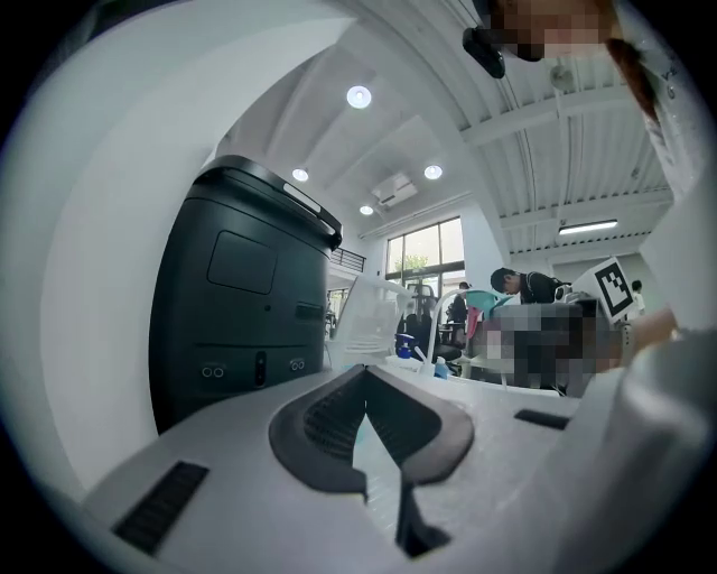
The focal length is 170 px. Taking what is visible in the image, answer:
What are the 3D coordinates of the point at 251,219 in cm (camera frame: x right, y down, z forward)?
(-27.2, -16.2, 36.2)

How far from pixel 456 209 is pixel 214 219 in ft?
19.402

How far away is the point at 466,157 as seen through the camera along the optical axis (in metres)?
1.382

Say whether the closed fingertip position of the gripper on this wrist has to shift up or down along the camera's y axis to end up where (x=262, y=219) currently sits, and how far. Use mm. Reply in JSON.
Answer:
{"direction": "up", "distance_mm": 222}

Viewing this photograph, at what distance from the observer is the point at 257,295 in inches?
14.66

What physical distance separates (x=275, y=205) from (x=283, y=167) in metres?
5.967

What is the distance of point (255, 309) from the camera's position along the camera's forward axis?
1.207 ft

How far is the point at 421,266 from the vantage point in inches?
222.32

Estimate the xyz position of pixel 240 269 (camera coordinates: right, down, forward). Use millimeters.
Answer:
(-278, -34, 342)

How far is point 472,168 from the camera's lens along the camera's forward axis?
4.938ft

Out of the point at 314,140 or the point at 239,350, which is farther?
the point at 314,140

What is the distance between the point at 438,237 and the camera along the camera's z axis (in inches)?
210.81

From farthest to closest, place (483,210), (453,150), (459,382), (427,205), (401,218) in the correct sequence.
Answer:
1. (401,218)
2. (427,205)
3. (483,210)
4. (453,150)
5. (459,382)

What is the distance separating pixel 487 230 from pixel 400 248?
123.36 inches

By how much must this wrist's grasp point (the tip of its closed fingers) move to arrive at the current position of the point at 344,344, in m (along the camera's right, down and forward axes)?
(-0.086, 0.229, 0.654)

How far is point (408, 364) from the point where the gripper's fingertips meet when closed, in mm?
310

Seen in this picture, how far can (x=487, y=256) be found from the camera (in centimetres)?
386.5

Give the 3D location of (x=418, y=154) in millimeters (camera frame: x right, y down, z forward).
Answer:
(1567, -3572, 3832)

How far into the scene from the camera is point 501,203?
7.031 feet

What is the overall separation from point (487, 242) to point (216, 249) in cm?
528.2

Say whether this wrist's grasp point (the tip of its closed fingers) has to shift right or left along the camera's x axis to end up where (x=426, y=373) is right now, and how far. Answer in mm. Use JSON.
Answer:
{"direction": "right", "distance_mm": 175}

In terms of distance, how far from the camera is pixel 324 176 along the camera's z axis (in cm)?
502.0

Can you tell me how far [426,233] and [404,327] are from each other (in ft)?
16.060

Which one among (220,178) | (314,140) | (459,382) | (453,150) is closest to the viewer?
(220,178)

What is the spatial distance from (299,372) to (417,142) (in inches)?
207.73

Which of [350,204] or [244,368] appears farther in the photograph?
[350,204]

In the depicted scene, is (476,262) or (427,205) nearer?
(476,262)
